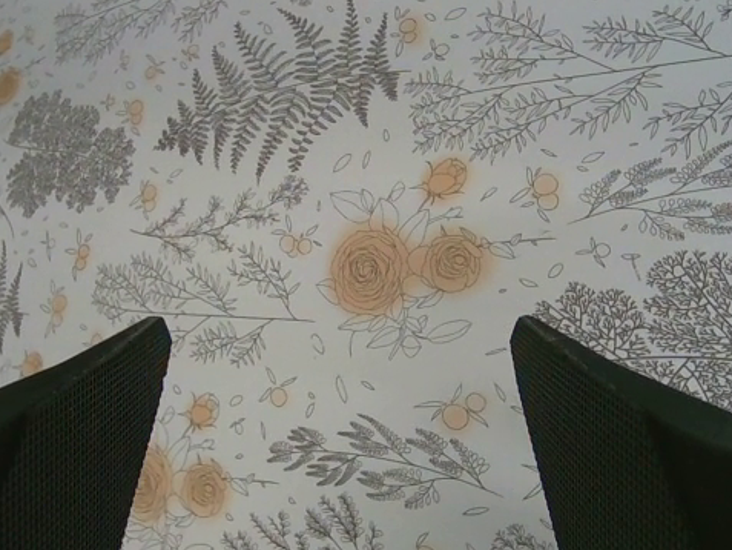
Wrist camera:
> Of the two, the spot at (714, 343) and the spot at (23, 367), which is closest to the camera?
the spot at (714, 343)
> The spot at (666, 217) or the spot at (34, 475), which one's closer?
the spot at (34, 475)
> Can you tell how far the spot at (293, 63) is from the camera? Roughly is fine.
~0.32 metres
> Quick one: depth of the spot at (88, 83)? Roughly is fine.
~0.39 metres
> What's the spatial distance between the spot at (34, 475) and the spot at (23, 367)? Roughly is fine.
~0.34 metres
